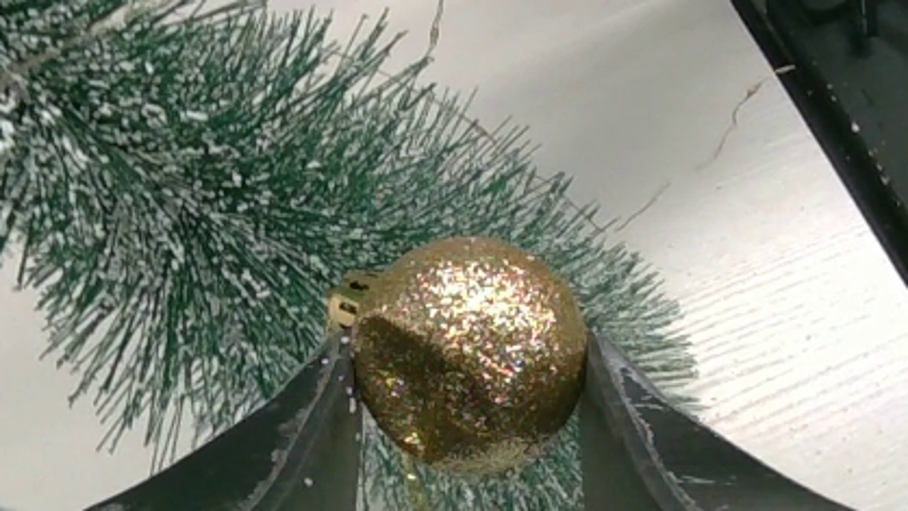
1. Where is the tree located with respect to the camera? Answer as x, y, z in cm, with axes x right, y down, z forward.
(-7.4, -2.5, 14.0)
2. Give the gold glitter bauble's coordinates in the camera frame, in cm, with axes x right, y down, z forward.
(-0.3, 1.1, 12.8)
